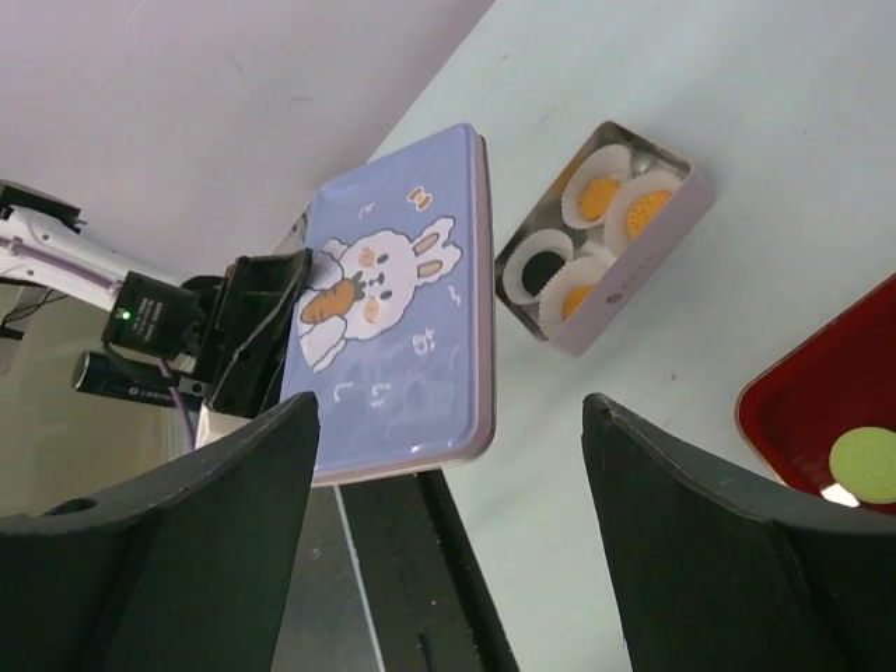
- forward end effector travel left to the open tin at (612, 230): 29.8 cm
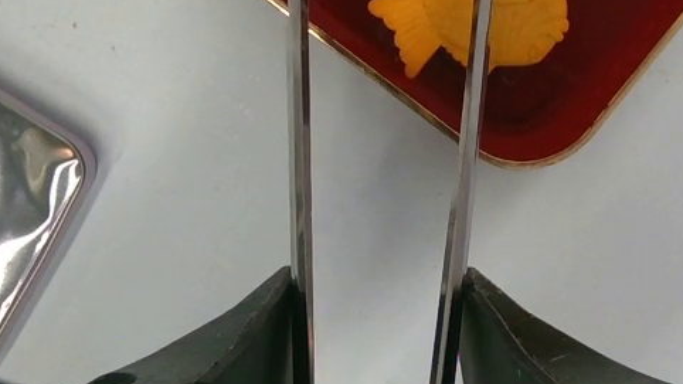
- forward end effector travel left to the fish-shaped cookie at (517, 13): 7.8 cm
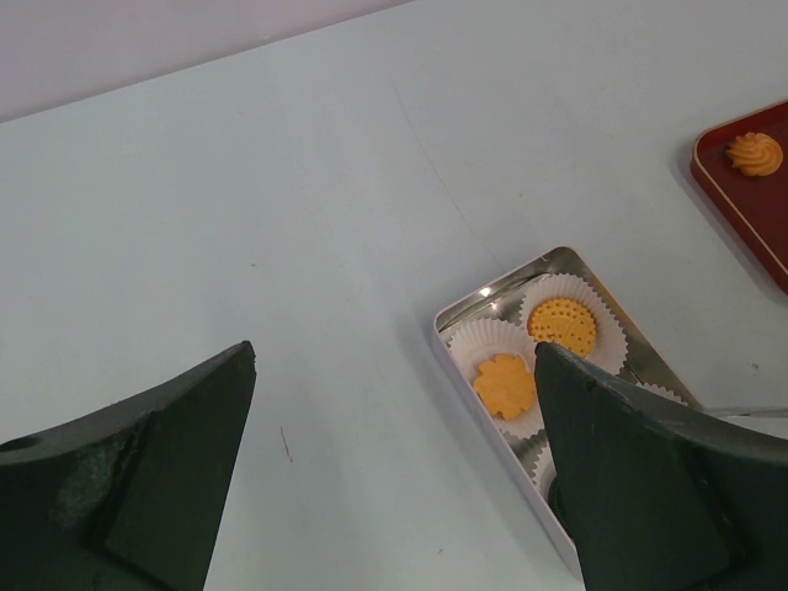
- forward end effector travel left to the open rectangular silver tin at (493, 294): 13.7 cm
